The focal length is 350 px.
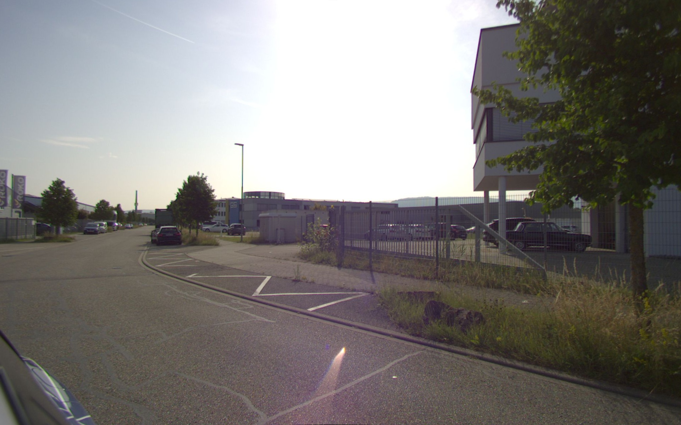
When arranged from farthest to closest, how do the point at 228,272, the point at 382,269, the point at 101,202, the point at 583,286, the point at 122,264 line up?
the point at 101,202
the point at 122,264
the point at 228,272
the point at 382,269
the point at 583,286

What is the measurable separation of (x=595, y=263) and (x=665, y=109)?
10958mm

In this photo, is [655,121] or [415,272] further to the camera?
[415,272]

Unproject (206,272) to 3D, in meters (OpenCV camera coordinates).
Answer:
(-4.09, 1.90, 11.29)

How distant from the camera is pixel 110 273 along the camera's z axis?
1153 cm

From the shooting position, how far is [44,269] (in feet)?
40.8

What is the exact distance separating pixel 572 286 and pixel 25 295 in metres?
11.9

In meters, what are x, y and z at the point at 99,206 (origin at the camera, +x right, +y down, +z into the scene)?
(-41.38, -0.88, 62.05)

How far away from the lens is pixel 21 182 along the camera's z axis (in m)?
33.1

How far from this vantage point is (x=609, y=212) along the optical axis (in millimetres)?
20464

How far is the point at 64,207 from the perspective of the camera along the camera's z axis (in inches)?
1321

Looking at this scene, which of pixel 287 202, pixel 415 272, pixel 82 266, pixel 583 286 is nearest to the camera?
pixel 583 286

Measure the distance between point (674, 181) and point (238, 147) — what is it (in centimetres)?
2910

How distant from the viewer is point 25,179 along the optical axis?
109ft

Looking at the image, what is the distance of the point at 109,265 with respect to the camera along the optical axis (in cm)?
1431

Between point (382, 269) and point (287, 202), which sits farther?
point (287, 202)

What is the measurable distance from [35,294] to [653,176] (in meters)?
10.8

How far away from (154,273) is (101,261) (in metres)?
5.84

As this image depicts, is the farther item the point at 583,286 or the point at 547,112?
the point at 583,286

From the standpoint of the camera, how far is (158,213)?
53.9 m

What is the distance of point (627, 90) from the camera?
3.49 metres

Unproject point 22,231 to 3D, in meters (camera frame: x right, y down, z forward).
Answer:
(-30.18, 1.85, 34.10)

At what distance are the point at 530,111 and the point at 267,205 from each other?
242ft
